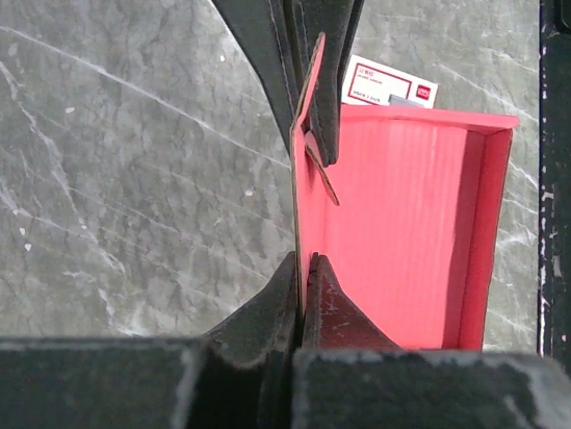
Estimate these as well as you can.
Query: Depth reading at the spot at pixel (255, 277) in cm?
Result: From the viewpoint of this photo, the spot at pixel (255, 277) is 31.3 centimeters away.
Query: Which is nearer to the camera, would you say: the spot at pixel (132, 310) or the spot at pixel (370, 134)?
Result: Depth-wise, of the spot at pixel (132, 310) and the spot at pixel (370, 134), the nearer is the spot at pixel (370, 134).
Query: Depth to the spot at pixel (140, 102), please. (Unit: cm)
Result: From the lens, the spot at pixel (140, 102) is about 31.9 centimeters away.
Query: Would the spot at pixel (256, 173) be more than 60 centimeters from the camera in this shot?
Result: No
Query: Let me know whether the spot at pixel (43, 25) is farther from the camera than 55 centimeters.
Result: No
Query: Find the distance between the spot at pixel (224, 232) and the camera. (Unit: cm)
Result: Looking through the camera, the spot at pixel (224, 232) is about 31.4 centimeters away.
Query: Q: distance between the spot at pixel (255, 277) and the spot at pixel (132, 310) in cm?
Result: The estimated distance from the spot at pixel (132, 310) to the spot at pixel (255, 277) is 8.2 centimeters.
